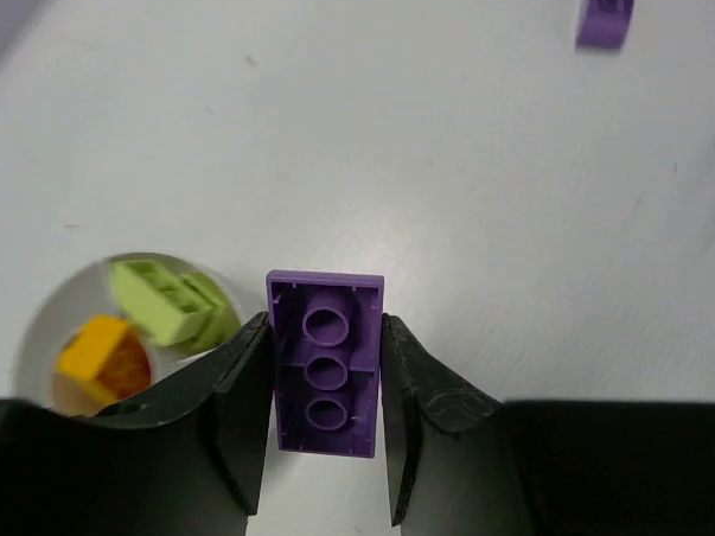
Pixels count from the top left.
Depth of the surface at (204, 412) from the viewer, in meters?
0.074 meters
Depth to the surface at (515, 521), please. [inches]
1.6 inches
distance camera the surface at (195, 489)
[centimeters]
6.7 centimeters
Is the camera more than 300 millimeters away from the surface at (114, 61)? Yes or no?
Yes
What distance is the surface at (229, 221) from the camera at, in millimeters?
370 millimeters
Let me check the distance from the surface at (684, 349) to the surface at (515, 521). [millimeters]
344 millimeters
